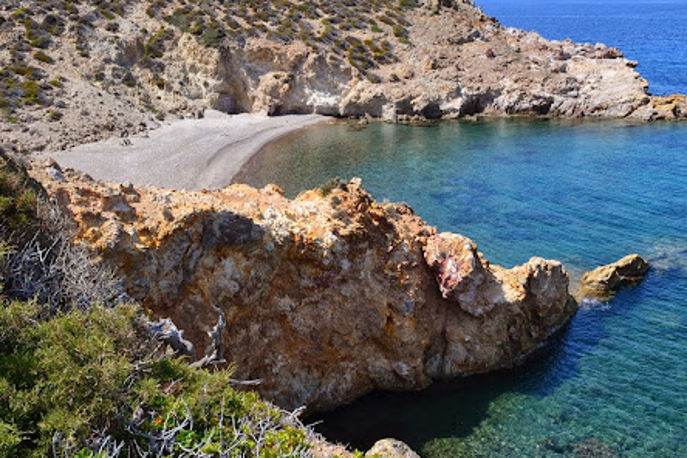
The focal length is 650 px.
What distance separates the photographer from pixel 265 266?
1687 cm

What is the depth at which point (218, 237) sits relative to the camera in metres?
16.2

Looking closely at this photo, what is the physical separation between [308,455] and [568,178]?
121ft

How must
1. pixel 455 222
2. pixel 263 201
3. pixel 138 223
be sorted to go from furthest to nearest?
pixel 455 222 > pixel 263 201 > pixel 138 223

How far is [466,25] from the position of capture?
70447 mm

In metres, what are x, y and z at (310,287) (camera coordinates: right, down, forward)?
(-0.90, 1.58, 17.83)

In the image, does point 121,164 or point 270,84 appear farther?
point 270,84

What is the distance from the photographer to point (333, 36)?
63.1 meters

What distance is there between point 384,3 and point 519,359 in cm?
5756

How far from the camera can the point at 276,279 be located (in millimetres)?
17369

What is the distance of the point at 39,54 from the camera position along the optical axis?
4999 centimetres

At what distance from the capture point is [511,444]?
17.6 m

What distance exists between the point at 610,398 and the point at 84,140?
36.9m

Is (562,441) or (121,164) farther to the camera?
(121,164)

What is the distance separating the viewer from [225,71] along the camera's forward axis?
186ft

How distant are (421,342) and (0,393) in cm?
1367

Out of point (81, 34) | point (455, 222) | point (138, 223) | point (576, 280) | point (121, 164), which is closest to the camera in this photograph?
point (138, 223)

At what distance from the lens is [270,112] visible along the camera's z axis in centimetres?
5798

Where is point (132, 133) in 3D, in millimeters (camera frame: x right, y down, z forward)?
(-15154, -6848, 47147)

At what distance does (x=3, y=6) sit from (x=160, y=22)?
12280 mm

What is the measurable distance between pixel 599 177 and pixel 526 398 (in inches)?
1027

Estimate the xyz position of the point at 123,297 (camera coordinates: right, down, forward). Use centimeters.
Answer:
(-420, 131, 1255)

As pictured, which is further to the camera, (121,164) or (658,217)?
(121,164)
